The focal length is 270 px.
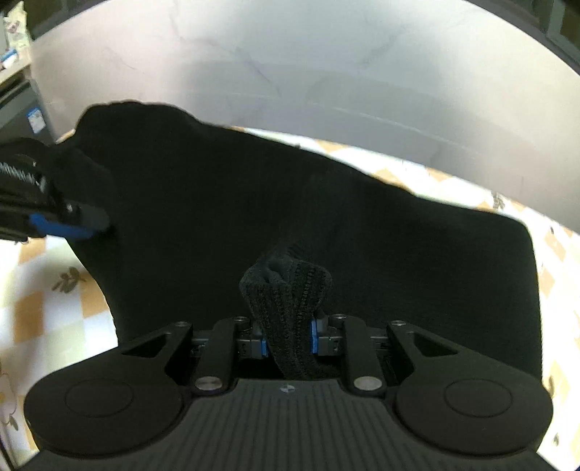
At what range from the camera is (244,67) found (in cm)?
45.3

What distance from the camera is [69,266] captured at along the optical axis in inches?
7.77

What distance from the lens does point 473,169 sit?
1.538ft

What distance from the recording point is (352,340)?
0.08 meters

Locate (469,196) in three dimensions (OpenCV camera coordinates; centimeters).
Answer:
(23.1, -6.5, 29.4)

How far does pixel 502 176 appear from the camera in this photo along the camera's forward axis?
0.45 meters

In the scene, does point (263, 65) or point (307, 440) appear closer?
point (307, 440)

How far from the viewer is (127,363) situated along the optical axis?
5.9cm

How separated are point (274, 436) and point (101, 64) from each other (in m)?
0.86

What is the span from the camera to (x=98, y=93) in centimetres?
55.3

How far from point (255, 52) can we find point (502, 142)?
52.9 centimetres

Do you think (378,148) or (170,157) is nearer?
(170,157)

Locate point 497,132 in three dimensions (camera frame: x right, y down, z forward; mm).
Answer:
(415, -230, 394)

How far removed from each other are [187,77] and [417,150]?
521 mm

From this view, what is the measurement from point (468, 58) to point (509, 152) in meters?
0.22

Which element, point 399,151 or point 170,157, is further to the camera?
point 399,151

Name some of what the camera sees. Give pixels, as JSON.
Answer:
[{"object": "pants", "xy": [363, 236]}, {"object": "bunched ribbed cuff", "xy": [290, 294]}]

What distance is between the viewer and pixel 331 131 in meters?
0.52
